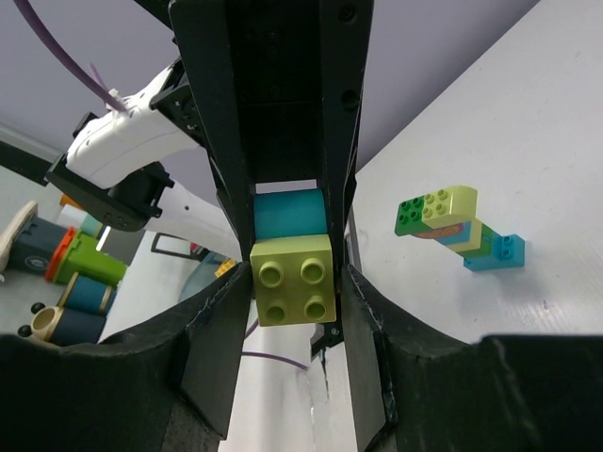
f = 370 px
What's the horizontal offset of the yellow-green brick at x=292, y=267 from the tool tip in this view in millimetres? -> 1 mm left
